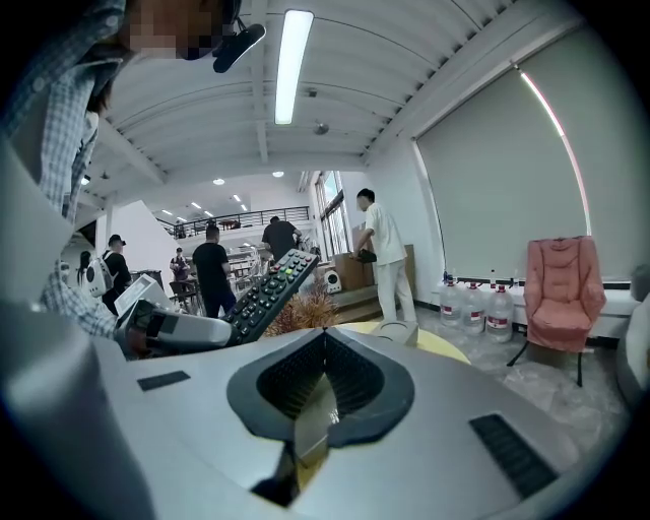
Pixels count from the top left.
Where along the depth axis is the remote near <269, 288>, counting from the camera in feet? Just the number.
0.5
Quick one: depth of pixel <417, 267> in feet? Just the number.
6.9
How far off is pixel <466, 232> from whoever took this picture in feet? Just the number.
4.8
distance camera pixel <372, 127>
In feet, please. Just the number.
6.5
